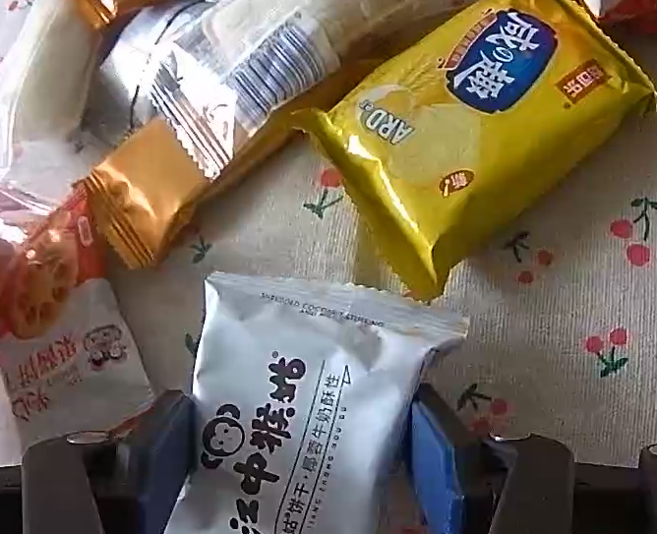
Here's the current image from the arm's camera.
| range to the point at 89,108 | 24.0 cm |
| range to the point at 284,140 | 21.0 cm |
| range to the point at 72,112 | 22.2 cm |
| range to the point at 242,50 | 19.5 cm |
| range to the point at 609,420 | 16.2 cm |
| range to the point at 484,125 | 17.6 cm |
| estimated depth of the point at 338,266 | 19.1 cm |
| point-to-point distance the point at 484,125–the point at 72,112 | 13.0 cm |
